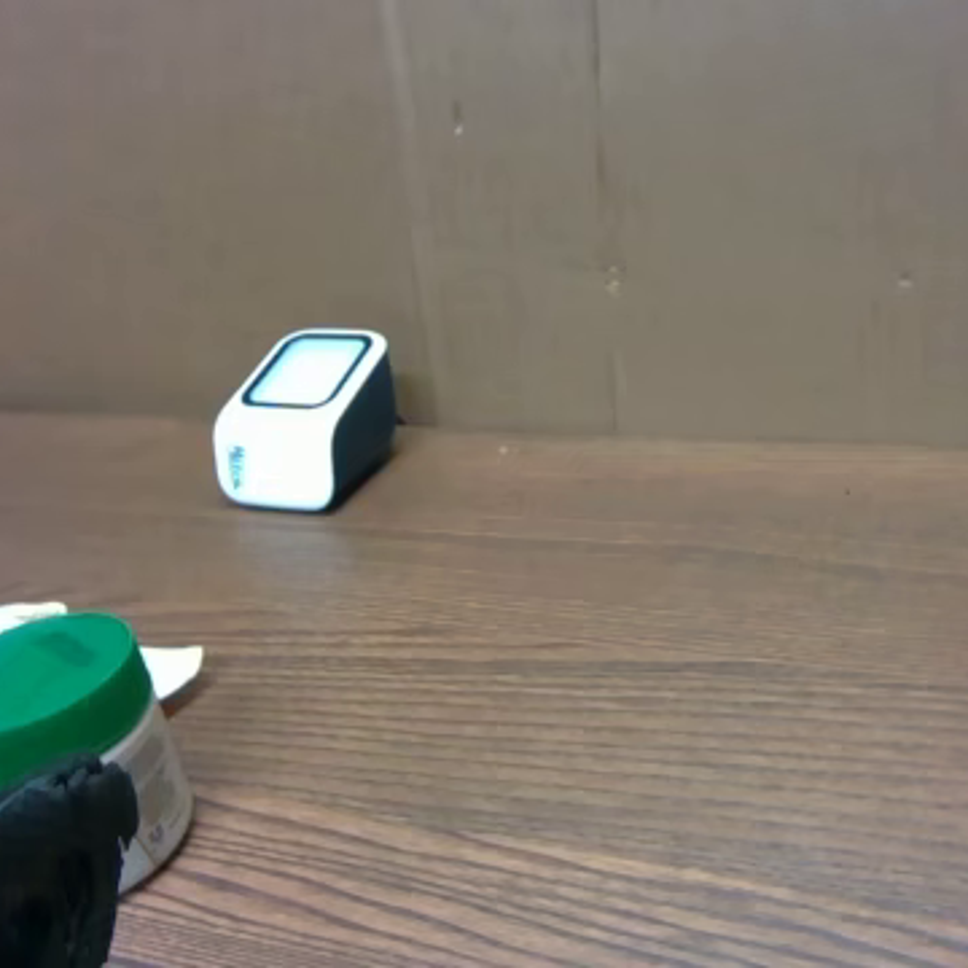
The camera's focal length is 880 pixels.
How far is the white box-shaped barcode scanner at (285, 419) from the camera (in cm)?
58.7
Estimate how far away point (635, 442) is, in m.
0.644
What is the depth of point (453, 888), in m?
0.303
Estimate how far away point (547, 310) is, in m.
0.632
